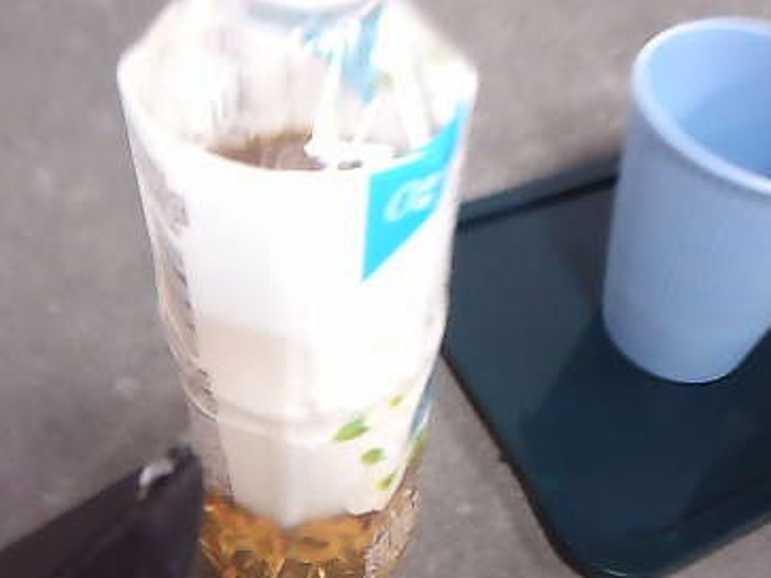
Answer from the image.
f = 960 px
The distance between the lens and the bottle seen at (298, 107) is 16 cm.
The distance between the lens and the tray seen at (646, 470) is 32 cm.
I need to move sideways to line up with the tray, and the move is 4 cm right.
In the gripper's frame, the bottle seen at (298, 107)'s up/down displacement from the approach line is 4 cm up.
The horizontal offset in the image from the tool tip to the bottle seen at (298, 107) is 4 cm left.
To aim directly at the tray, the end effector must shift, in its own camera frame, down.
